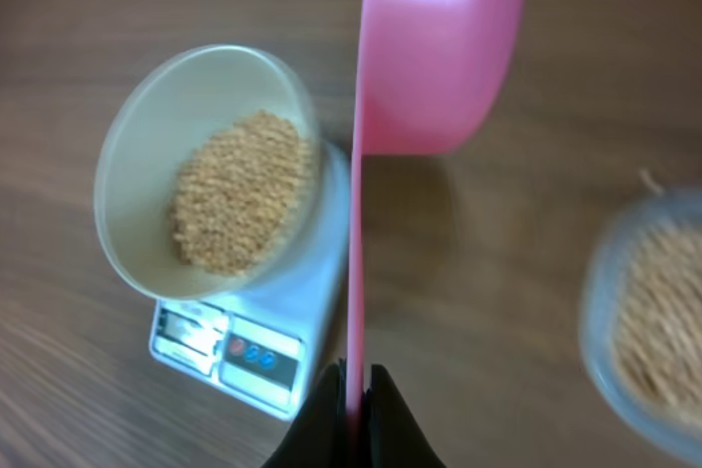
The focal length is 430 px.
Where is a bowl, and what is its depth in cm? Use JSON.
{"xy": [220, 82], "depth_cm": 30.7}
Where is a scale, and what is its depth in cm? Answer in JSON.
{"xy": [241, 339], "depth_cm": 33.0}
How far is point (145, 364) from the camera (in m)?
0.383
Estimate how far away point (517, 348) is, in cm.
27.7
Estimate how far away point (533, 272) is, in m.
0.282
